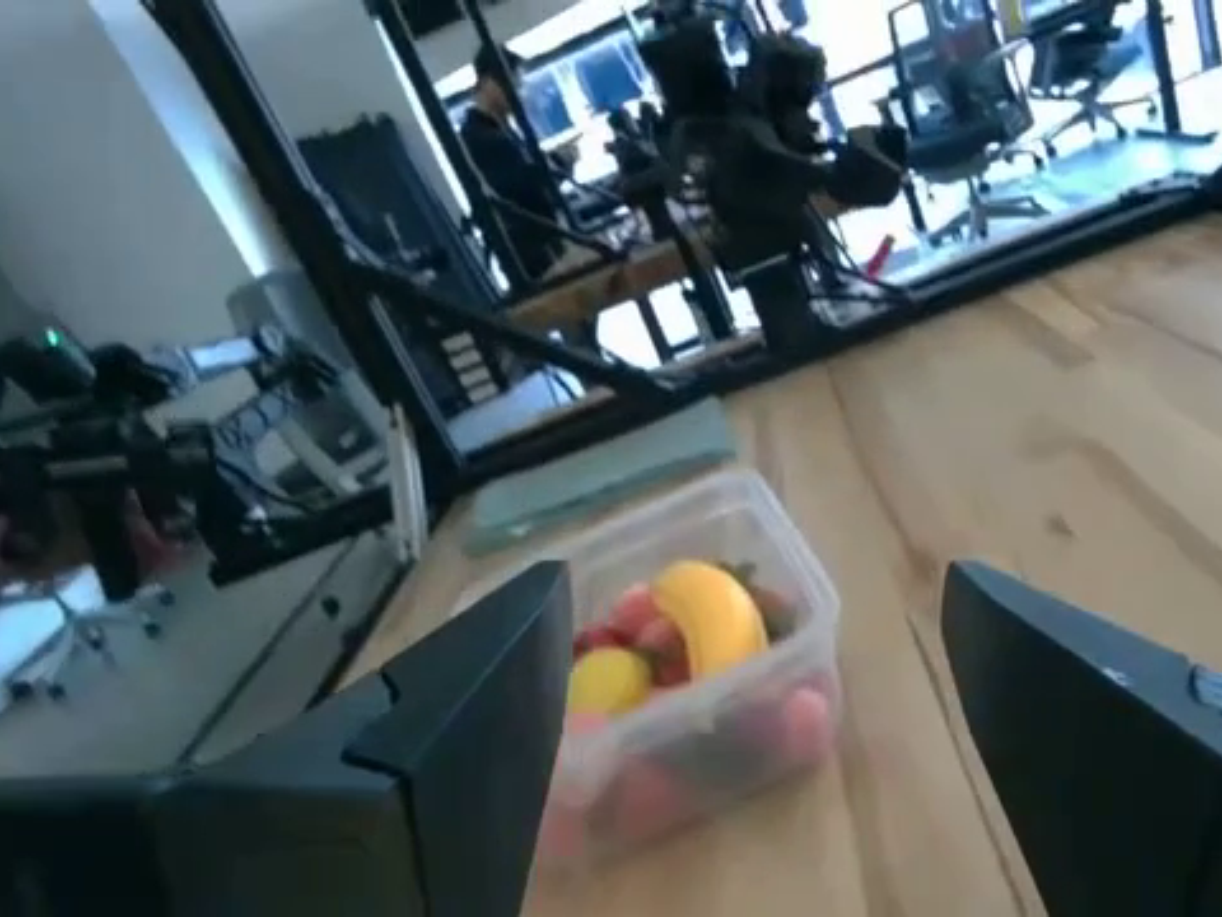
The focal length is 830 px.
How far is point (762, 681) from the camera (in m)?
0.282
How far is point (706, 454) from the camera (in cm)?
63.1
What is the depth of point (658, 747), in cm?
29.4
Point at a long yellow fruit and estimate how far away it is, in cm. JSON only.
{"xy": [701, 597], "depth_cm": 35.8}
